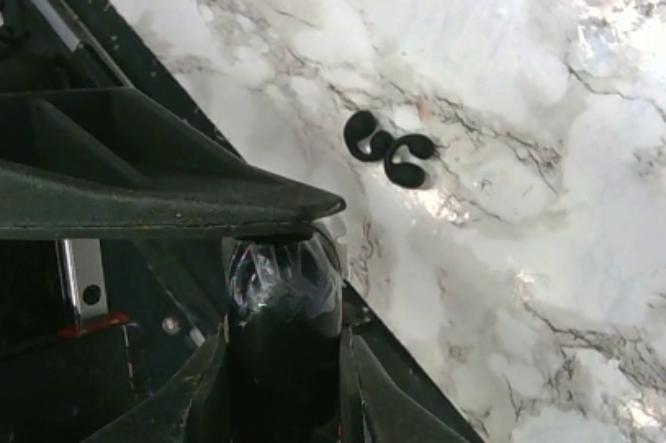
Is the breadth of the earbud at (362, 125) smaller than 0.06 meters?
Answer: yes
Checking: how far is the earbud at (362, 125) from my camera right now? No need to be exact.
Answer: ~0.32 meters
